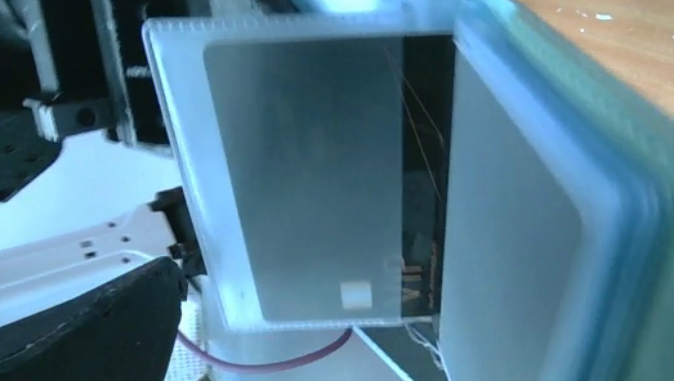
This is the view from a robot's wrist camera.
The distance between the camera and the point at (147,171) comes out to 0.817 meters.
In this image, the depth of the point at (108,207) is roughly 0.801 meters.
In camera coordinates, the point at (106,236) has a depth of 0.469 meters.
The distance between the camera and the point at (241,160) comes out to 0.130 meters.
